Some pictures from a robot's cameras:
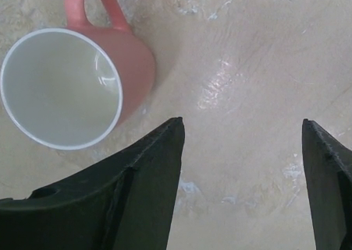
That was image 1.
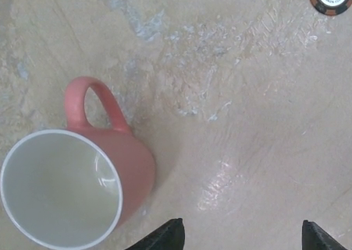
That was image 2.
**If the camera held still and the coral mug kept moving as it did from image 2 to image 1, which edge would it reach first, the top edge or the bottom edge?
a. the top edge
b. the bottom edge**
a. the top edge

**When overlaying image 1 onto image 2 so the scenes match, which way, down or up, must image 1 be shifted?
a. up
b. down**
b. down

